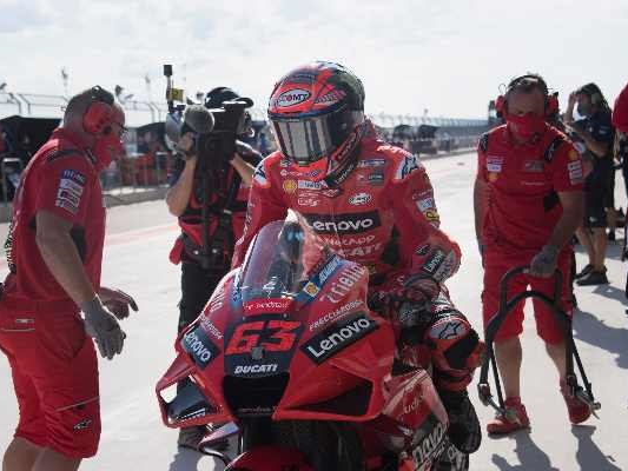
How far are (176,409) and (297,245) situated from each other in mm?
639

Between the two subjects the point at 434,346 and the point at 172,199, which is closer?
the point at 434,346

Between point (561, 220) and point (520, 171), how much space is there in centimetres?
38

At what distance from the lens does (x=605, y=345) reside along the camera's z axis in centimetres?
685

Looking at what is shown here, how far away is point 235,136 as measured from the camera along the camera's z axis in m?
5.25

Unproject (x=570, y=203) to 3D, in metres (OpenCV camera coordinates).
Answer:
(1.46, -0.18, 4.76)

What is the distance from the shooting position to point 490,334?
4.21 metres

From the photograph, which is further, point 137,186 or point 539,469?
point 137,186

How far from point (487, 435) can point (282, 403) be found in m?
2.98

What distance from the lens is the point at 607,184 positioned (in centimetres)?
1038

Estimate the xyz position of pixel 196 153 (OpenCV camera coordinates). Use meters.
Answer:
(-0.71, -0.49, 5.04)

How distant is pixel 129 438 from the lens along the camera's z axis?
511 centimetres

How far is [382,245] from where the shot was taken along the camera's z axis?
3.56 metres

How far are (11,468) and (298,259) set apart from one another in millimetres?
1821

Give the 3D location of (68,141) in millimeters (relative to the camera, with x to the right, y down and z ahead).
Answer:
(-1055, -403, 3629)

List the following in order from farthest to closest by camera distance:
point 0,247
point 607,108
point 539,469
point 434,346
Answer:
point 0,247 → point 607,108 → point 539,469 → point 434,346

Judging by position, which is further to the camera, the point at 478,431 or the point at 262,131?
the point at 262,131

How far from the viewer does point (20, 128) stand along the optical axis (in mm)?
21809

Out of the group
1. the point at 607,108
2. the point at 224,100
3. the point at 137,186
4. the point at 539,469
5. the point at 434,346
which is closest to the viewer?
the point at 434,346

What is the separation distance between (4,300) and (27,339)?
0.22 m

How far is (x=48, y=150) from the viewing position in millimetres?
3560

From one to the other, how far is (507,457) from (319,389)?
260cm

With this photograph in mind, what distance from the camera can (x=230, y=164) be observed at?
5360 millimetres
